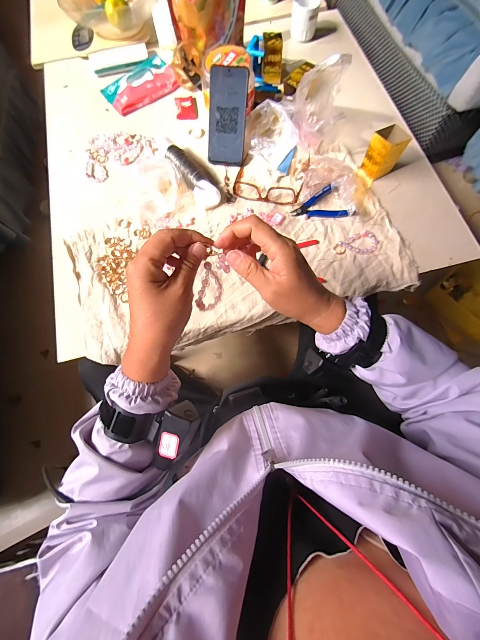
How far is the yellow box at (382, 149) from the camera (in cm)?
54.1
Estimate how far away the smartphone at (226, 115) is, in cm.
54.8
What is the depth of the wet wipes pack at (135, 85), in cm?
65.6
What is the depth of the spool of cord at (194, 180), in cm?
55.4
